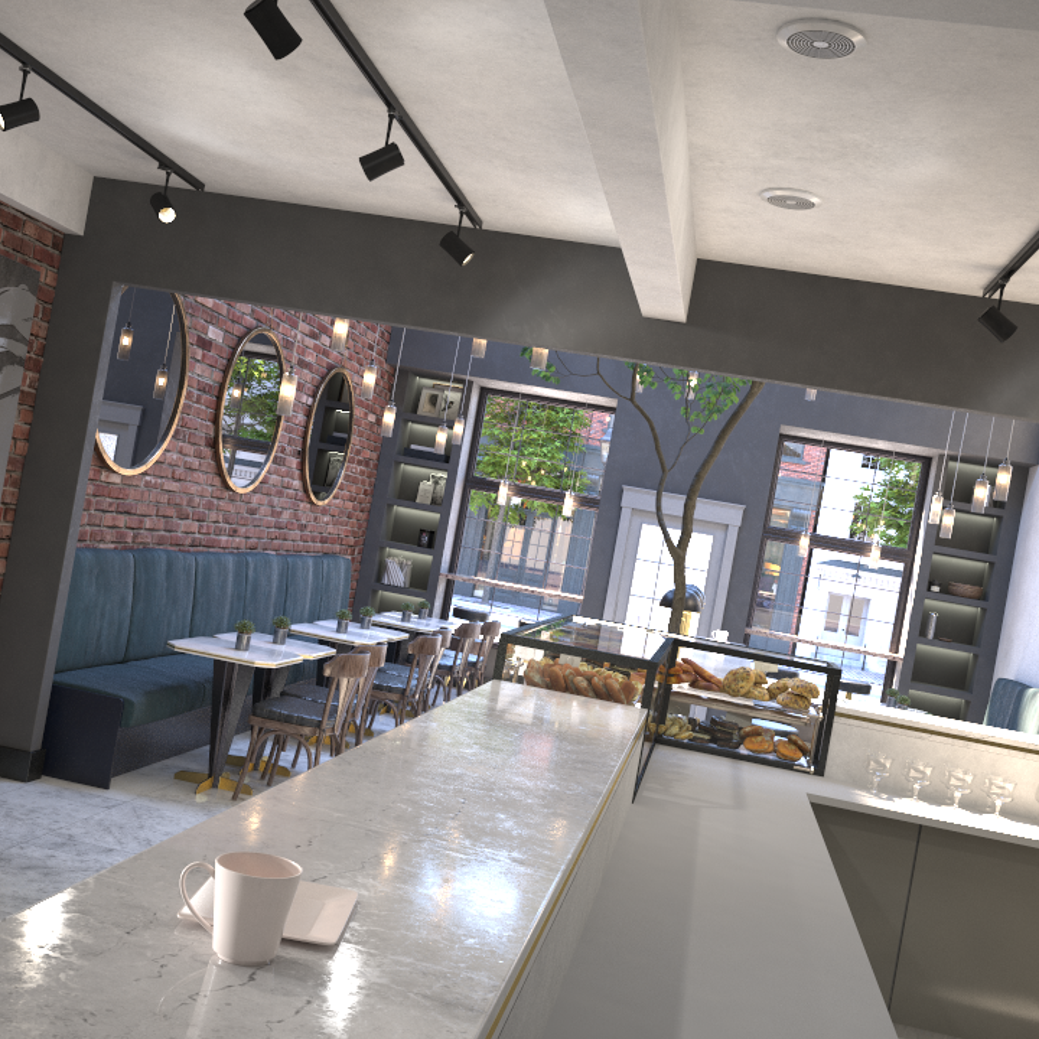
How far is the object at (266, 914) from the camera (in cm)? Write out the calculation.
Endpoints: (179, 892), (356, 893)
Actual size ≈ 19.6 cm
Apparent size = √((356 − 179)² + (893 − 892)²) = 177 px
Focal length ≈ 1280 px
Depth = focal length × actual size ÷ apparent size = 1280 × 19.6 ÷ 177 = 141.7 cm
